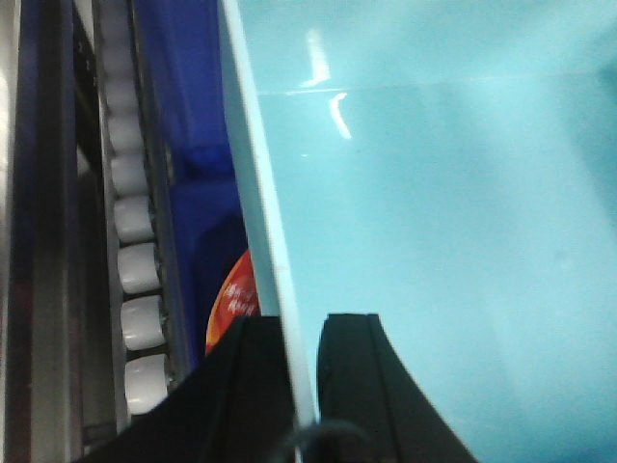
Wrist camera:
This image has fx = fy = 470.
Query: the depth at the spot at column 475, row 30?
Options: 11 centimetres | 24 centimetres
Result: 24 centimetres
Query: depth from camera for the spot at column 362, row 278
Options: 11 centimetres | 3 centimetres | 6 centimetres | 22 centimetres
Result: 22 centimetres
Query: Find the distance between the spot at column 470, row 239 and the camera.
Options: 11 centimetres | 24 centimetres
Result: 24 centimetres
Query: In this image, which is closer: the spot at column 396, row 392 or the spot at column 540, row 155?
Options: the spot at column 540, row 155 | the spot at column 396, row 392
Result: the spot at column 396, row 392
Query: please estimate depth for the spot at column 541, row 437
Options: 21 centimetres | 42 centimetres
Result: 21 centimetres
Query: Estimate the camera's range to the spot at column 611, row 21.
Options: 6 centimetres | 25 centimetres | 13 centimetres
Result: 25 centimetres
